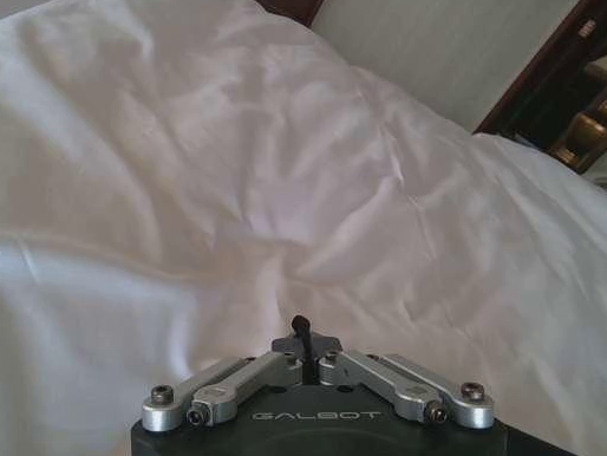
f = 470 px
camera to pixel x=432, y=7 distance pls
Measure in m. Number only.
3.203
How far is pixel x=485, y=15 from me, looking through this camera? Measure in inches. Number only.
128.1
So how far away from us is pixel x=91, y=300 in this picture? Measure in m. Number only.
0.203
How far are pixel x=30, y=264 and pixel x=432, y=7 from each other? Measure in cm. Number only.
350.6
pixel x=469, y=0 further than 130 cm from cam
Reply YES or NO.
YES
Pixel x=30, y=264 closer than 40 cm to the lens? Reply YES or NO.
YES
